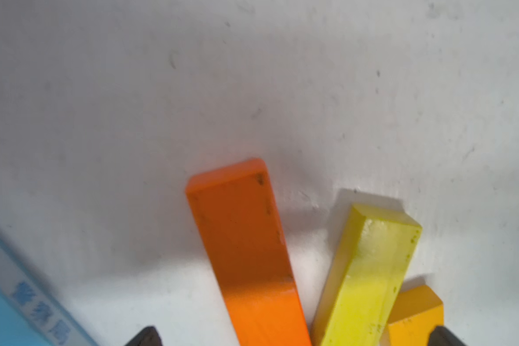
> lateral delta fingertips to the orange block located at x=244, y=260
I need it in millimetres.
12mm to the left or so.
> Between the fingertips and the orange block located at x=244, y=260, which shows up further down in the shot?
In the shot, the fingertips appear further down.
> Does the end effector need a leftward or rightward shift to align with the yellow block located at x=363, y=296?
Right, that's it.
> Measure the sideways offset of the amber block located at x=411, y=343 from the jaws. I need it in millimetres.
Looks like 64mm to the right.
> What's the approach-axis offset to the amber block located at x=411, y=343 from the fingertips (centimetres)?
The amber block located at x=411, y=343 is 3.0cm ahead.
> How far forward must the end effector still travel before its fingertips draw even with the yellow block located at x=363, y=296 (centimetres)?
3.0cm.
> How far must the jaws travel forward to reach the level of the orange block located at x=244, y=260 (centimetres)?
About 2.1cm.
